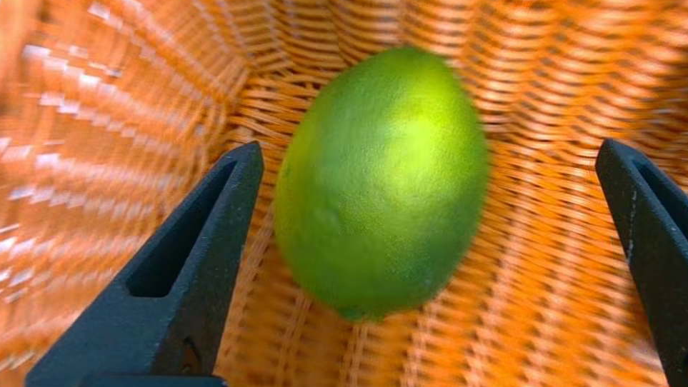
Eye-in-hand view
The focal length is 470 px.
- Which one is more in the foreground, the point at 191,18 or the point at 662,183?
- The point at 662,183.
- Which one is more in the foreground, the point at 52,47 or the point at 399,349?
- The point at 52,47.
- Which one is more in the foreground, the point at 479,269 or the point at 367,72?
- The point at 367,72.
- Any idea how far the point at 479,269 is from the point at 662,183?
- 9.0 centimetres.
- depth from camera for the point at 266,326
- 18.1 centimetres.
- Could you tell me how far apart the point at 399,349 and the point at 266,326 really are?
- 5.1 centimetres.
